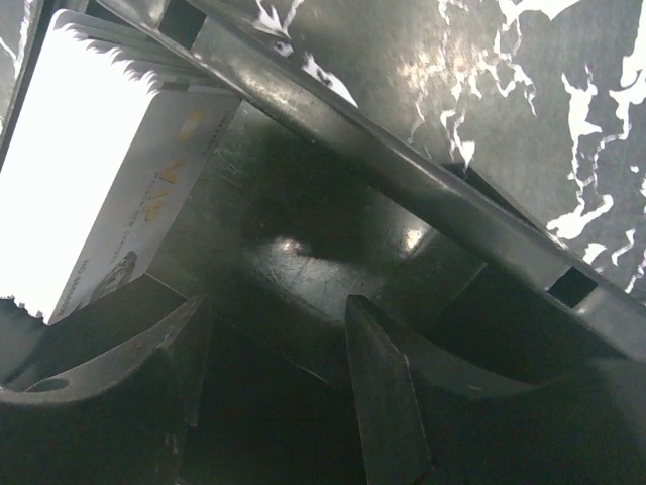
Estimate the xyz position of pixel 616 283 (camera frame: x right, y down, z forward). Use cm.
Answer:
(10.9, 1.5, 17.3)

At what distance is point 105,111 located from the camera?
0.107 m

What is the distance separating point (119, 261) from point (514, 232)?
0.126 m

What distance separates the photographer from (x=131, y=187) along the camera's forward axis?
12.5 cm

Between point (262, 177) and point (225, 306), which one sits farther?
point (225, 306)

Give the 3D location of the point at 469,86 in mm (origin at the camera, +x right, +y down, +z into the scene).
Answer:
(48, -52, 150)

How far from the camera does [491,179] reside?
0.161 meters

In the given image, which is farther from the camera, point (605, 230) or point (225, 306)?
point (225, 306)

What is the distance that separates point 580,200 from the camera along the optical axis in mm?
162

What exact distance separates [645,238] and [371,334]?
12.3 cm

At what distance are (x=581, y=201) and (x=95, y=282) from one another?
6.76 inches

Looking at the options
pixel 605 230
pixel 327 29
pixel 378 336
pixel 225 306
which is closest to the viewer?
pixel 378 336

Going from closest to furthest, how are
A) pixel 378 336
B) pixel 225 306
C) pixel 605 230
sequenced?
pixel 378 336 → pixel 605 230 → pixel 225 306

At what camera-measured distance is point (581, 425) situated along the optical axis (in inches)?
1.54

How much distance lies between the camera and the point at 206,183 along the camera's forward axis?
0.172 meters

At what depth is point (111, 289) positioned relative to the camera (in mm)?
160

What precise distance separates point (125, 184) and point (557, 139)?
141mm

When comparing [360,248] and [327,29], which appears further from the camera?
[360,248]

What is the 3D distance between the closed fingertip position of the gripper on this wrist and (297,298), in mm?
39

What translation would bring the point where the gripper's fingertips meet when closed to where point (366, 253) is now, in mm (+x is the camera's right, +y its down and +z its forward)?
(32, -16, 27)

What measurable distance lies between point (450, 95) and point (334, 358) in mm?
118

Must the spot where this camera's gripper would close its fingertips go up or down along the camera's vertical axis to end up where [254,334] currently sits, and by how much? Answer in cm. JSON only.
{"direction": "down", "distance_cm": 2.1}

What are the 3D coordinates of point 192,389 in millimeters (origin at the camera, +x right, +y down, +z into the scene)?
(-35, 39, 113)

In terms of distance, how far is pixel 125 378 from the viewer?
72 millimetres

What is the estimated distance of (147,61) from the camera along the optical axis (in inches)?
4.25

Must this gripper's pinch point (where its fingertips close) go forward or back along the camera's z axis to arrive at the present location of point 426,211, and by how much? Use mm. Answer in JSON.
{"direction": "back", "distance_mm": 37}

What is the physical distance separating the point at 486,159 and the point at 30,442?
0.153 metres
